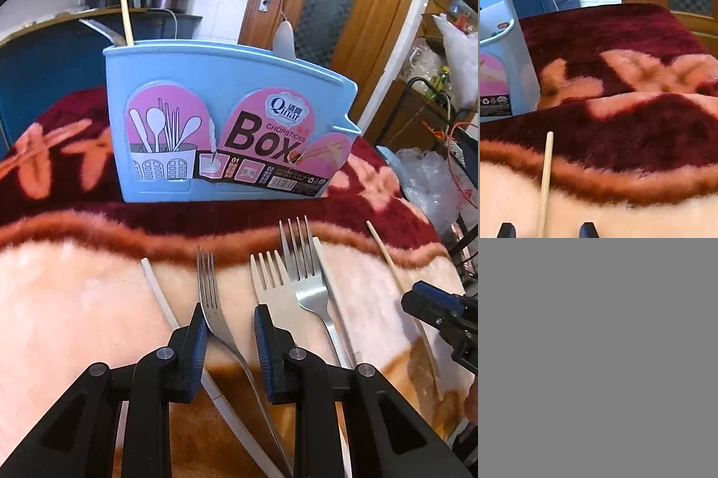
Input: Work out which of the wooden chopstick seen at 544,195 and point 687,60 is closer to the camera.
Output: wooden chopstick seen at 544,195
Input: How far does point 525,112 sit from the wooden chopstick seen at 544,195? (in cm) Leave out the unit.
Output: 10.1
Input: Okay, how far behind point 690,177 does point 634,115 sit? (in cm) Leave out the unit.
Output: 4.6
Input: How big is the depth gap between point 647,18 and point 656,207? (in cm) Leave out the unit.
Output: 23.3
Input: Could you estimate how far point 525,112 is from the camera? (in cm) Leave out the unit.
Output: 21.5
